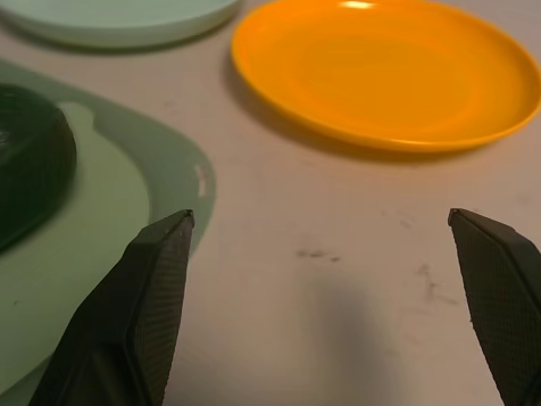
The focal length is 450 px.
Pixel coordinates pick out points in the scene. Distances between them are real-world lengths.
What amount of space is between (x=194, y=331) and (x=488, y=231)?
0.401 ft

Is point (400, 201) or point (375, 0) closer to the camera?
point (400, 201)

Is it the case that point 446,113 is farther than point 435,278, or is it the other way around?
point 446,113

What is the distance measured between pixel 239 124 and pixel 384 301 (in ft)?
0.464

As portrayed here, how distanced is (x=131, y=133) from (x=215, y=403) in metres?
0.162

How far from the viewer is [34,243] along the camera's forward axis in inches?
8.05

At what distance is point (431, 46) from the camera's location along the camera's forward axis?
327 millimetres

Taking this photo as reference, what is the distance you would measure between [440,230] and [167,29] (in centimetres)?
22.5

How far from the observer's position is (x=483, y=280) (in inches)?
4.08

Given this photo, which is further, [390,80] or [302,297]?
[390,80]

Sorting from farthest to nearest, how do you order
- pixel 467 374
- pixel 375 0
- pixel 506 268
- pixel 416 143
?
pixel 375 0 > pixel 416 143 > pixel 467 374 > pixel 506 268

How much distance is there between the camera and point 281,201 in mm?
236

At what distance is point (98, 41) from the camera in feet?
1.005

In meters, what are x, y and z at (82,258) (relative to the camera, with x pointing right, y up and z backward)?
(-0.083, -0.025, -0.201)

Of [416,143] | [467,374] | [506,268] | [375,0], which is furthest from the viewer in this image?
[375,0]

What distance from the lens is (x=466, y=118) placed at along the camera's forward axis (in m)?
0.277

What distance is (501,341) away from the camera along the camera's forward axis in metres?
0.093

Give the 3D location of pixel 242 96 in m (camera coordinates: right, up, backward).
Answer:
(-0.018, 0.072, -0.300)

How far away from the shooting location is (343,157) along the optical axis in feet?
0.860

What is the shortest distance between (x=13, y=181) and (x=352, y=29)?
0.260 m

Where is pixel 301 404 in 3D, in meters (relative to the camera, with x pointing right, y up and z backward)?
(0.012, -0.074, -0.165)

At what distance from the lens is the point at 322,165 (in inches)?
10.12

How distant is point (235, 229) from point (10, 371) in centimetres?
10.7
